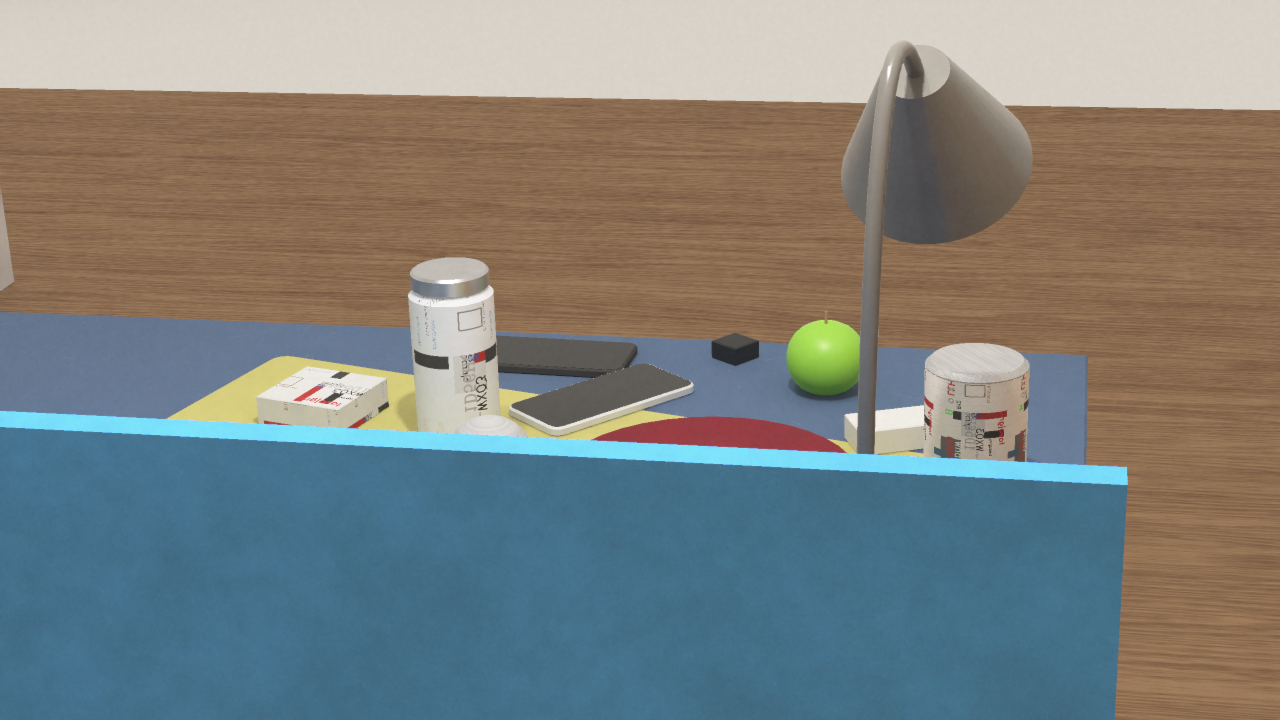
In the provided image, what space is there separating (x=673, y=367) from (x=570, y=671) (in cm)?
81.0

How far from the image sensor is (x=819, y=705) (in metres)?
1.01

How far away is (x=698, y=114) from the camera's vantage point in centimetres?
598.0

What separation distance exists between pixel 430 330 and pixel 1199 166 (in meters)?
4.04

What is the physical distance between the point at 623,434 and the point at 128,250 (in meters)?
3.51

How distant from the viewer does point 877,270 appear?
116.9 centimetres

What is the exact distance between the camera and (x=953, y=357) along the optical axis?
59.77 inches

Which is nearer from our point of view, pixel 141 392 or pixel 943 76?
pixel 943 76

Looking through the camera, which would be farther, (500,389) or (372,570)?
(500,389)

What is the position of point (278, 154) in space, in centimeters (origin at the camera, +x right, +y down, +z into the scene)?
(-97.5, -55.4, 571.3)

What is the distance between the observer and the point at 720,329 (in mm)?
4309

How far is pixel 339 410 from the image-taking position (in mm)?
1690

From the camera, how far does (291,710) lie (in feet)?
3.52

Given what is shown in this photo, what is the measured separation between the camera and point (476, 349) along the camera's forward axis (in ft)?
5.36

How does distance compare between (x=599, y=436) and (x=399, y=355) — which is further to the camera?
(x=399, y=355)

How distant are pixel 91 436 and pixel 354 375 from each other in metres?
0.72

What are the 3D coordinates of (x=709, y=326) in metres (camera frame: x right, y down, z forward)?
(0.142, -0.068, 4.328)

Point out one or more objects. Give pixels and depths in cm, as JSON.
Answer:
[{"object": "phone", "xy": [600, 399], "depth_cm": 173.9}, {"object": "block", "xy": [735, 349], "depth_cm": 181.8}]
